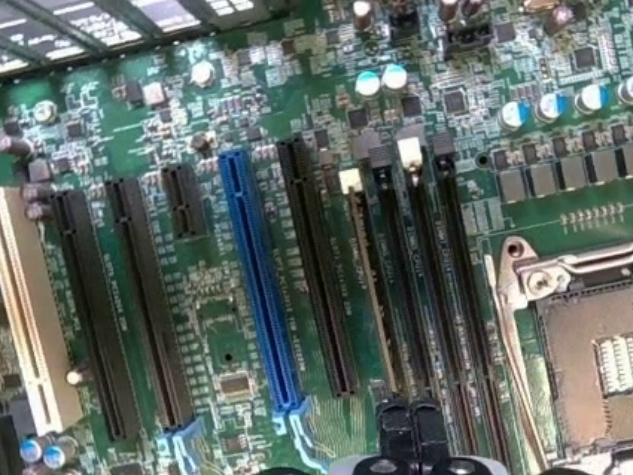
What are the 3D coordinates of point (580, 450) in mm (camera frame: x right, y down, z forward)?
(91, 74, 194)

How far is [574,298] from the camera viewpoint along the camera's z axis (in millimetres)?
193

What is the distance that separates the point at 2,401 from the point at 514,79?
21.8cm

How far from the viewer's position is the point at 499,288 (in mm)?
197

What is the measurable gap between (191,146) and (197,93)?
0.062 ft

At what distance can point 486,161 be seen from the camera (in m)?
0.197

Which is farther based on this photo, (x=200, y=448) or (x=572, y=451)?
(x=200, y=448)

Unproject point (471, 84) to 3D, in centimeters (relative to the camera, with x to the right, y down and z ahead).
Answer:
(5.3, -5.2, 19.8)

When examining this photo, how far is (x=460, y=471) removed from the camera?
0.109 m

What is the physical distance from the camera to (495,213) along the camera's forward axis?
7.79 inches

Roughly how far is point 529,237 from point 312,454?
105 mm

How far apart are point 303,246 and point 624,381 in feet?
0.395

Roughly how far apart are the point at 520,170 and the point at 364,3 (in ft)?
0.246

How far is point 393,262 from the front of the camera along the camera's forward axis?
0.652 ft

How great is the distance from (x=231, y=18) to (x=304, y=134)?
1.76 inches

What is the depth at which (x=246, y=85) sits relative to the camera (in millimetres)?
208

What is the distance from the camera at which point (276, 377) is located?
19.9 cm

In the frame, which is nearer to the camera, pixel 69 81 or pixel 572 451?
pixel 572 451

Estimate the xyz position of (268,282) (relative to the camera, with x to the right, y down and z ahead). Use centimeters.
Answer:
(-1.6, 1.5, 19.9)

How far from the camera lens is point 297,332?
20.8cm
